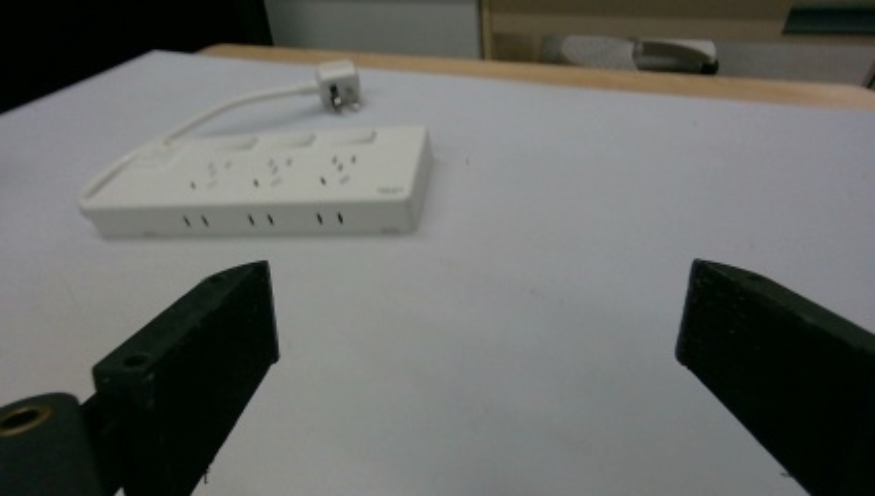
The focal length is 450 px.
[INFO] true width of the plug at x=335, y=73: 35 millimetres
[INFO] est. distance the power strip at x=333, y=180 to the plug at x=335, y=73: 161 millimetres
[INFO] proximity winner the power strip at x=333, y=180 vs the plug at x=335, y=73: the power strip
